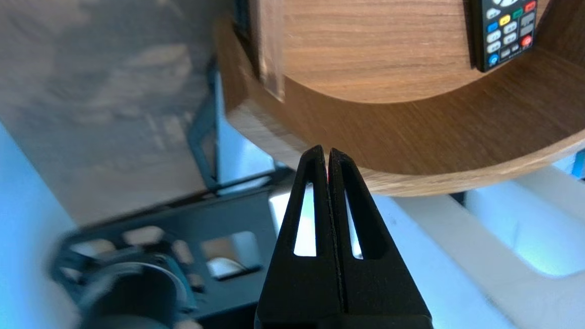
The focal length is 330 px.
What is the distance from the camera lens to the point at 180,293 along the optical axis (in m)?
0.35

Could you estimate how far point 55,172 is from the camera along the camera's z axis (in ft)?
2.77

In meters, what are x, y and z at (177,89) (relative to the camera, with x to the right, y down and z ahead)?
(-0.271, -0.177, 0.781)

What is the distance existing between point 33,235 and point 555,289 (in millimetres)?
989

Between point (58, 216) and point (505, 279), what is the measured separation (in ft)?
3.36

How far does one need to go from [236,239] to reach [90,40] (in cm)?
59.5

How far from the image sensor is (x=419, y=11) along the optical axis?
0.26m

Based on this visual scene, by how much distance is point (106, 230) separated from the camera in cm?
33.6

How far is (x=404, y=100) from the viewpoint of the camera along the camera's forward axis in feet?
1.04

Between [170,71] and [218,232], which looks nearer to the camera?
[218,232]

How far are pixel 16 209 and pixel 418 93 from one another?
889 millimetres

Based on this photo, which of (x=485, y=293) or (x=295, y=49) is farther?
(x=295, y=49)

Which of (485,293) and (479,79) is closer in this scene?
(485,293)

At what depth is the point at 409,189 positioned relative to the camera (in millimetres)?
234

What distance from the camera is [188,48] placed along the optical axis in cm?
73.6

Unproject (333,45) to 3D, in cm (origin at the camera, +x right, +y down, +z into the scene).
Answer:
(3.3, -9.7, 26.9)

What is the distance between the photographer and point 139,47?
71.6 cm

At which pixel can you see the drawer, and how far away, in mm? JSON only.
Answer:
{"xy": [359, 38], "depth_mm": 269}
